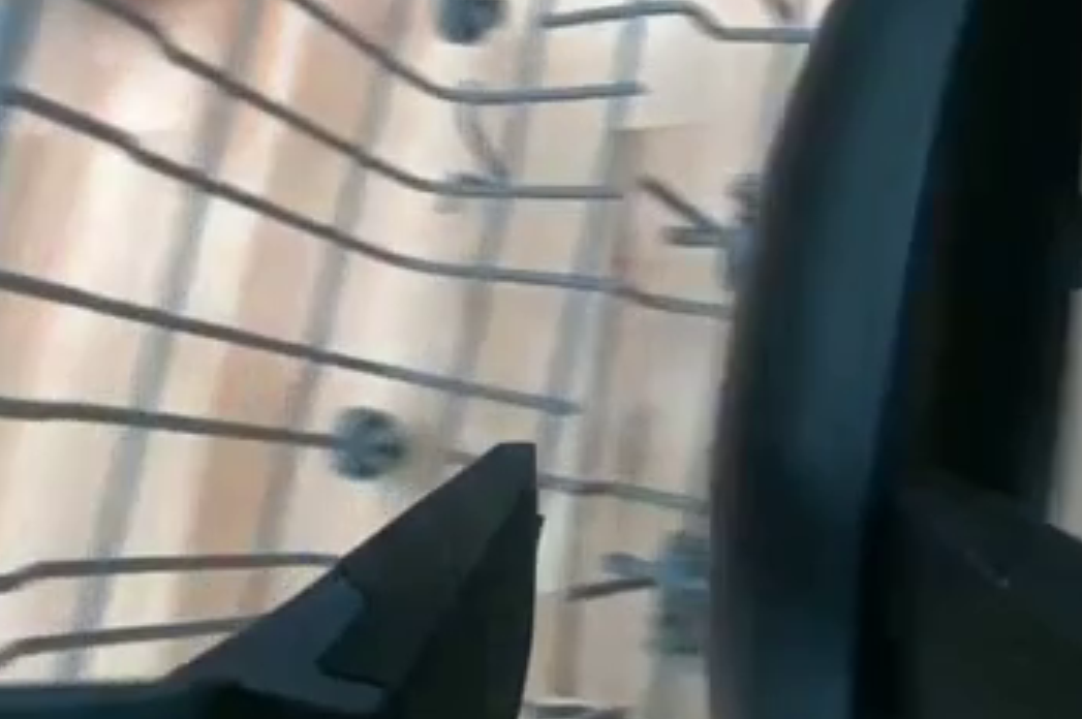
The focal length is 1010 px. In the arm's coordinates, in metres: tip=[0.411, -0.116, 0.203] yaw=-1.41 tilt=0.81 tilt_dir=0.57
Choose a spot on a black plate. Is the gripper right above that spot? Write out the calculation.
Black plate: at (900, 274)
Spot straight below the gripper: (903, 610)
Gap right in the image ≈ 0.025 m
Gap up in the image ≈ 0.015 m
Image right, in the arm's axes = (cos(yaw), sin(yaw)) = (cos(-1.41), sin(-1.41)) = (0.160, -0.987)
Image up, in the arm's axes = (-sin(yaw), cos(yaw)) = (0.987, 0.160)
Move = gap right * image right + gap up * image up = 0.025 * (0.160, -0.987) + 0.015 * (0.987, 0.160) = (0.019, -0.022) m
Target = tip + move = (0.411, -0.116) + (0.019, -0.022) = (0.430, -0.138) m
Distance to move = sqrt(0.019^2 + (-0.022)^2) = 0.029 m
Lined up (within 0.02 m)? 0.029 >= 0.02, so no
